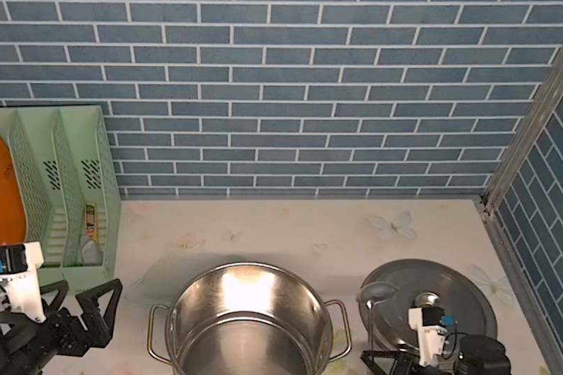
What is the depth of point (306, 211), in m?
1.220
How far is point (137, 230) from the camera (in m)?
1.172
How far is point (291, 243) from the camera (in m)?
1.147
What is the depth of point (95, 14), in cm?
92.8
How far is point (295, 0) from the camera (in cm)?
90.6
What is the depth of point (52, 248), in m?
1.132
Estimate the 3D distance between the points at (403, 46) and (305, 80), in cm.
19.0
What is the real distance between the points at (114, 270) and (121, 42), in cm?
45.2
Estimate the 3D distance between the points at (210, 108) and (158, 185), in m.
0.254
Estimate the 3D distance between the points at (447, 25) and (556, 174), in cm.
38.4
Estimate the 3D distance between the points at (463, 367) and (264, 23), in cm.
66.2
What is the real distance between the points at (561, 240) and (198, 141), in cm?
76.3
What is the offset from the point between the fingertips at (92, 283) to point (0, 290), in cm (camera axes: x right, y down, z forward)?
-7.0, -0.1, -11.8
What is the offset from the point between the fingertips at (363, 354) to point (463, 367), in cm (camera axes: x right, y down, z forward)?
9.1, -1.8, -16.3
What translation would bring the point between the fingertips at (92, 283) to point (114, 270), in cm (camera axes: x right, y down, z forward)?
-6.0, 0.5, 41.4
